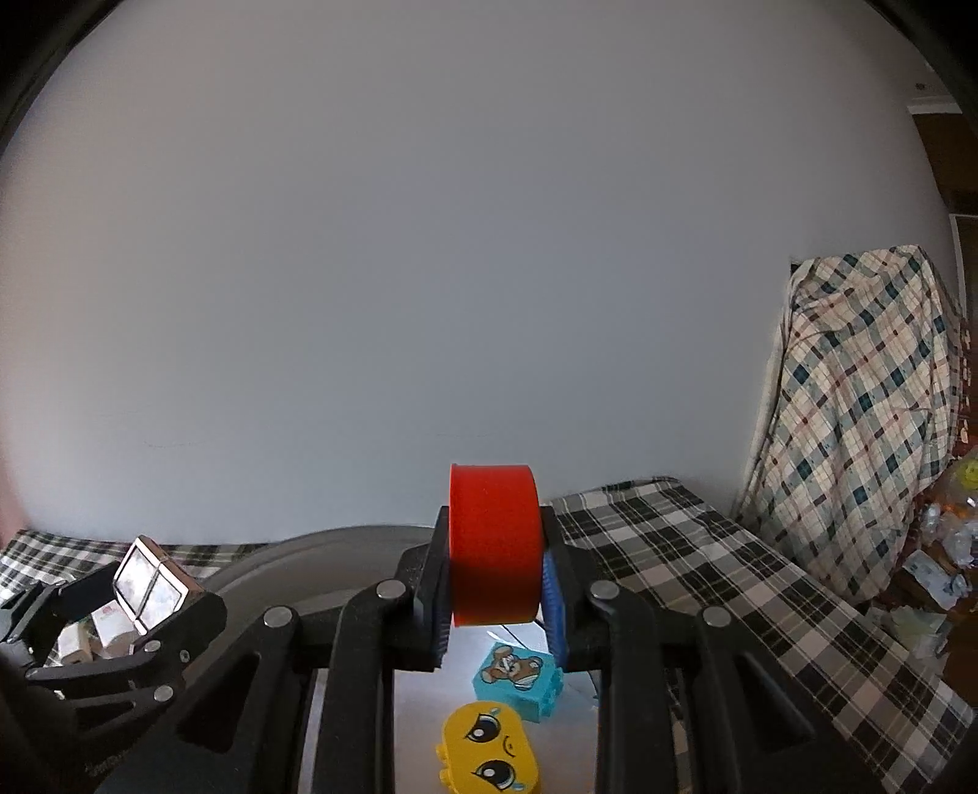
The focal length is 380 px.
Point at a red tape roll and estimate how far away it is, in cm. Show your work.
Position in the image: (494, 544)
Edges: (449, 545), (544, 543)
Size in pixels = sqrt((544 - 449)^2 + (545 - 543)^2) = 95 px
True size ≈ 2.5 cm
Distance = focal length * true size / size in pixels = 380 * 2.5 / 95 = 10.0 cm
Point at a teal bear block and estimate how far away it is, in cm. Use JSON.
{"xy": [519, 672], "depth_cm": 16.5}
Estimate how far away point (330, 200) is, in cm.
27.6
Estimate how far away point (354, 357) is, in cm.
32.2
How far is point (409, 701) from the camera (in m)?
0.173
